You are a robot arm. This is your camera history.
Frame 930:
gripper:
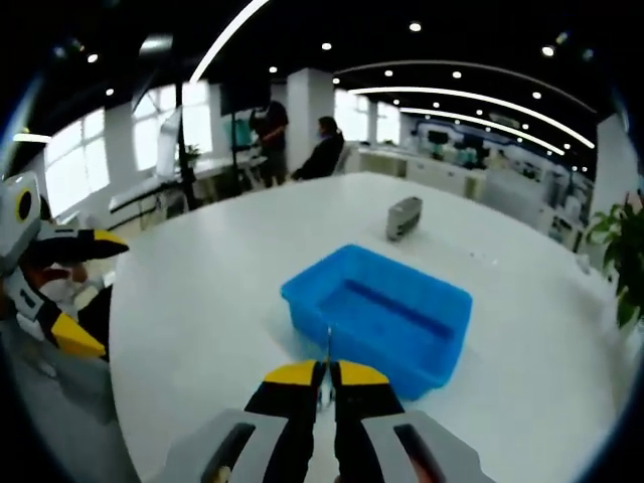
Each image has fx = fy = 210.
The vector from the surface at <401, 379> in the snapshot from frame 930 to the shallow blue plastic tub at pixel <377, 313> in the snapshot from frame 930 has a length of 10.4 centimetres.
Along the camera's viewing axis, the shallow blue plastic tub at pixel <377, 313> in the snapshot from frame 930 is 24.4 centimetres out.
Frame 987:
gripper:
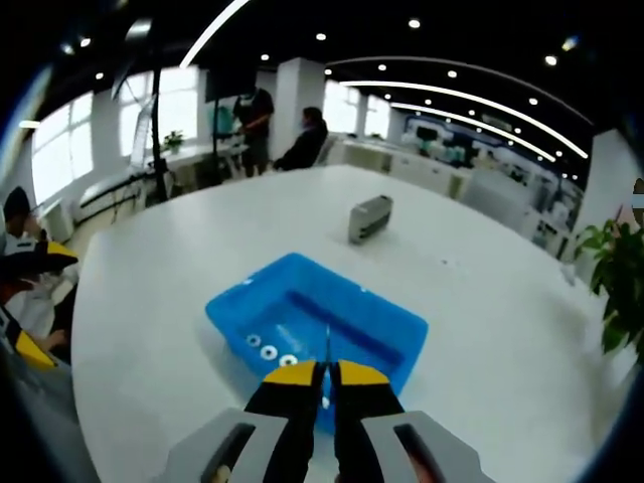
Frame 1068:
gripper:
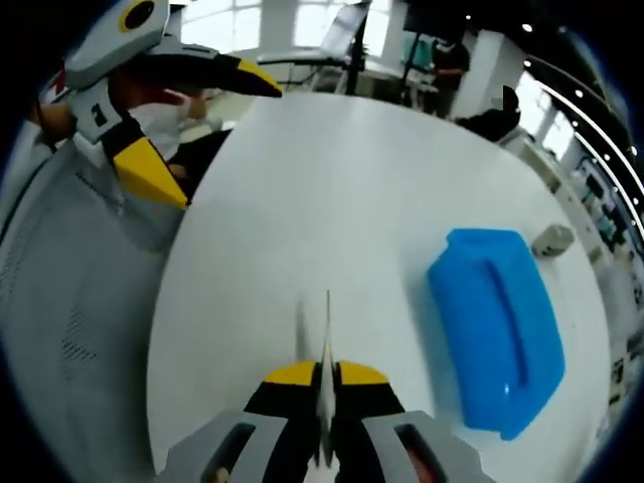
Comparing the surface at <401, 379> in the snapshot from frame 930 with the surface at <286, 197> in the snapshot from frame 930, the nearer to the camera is the surface at <401, 379> in the snapshot from frame 930.
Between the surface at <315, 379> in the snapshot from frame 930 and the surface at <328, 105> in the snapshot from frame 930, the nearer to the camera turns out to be the surface at <315, 379> in the snapshot from frame 930.
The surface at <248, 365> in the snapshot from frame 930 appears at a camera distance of 18.2 centimetres.
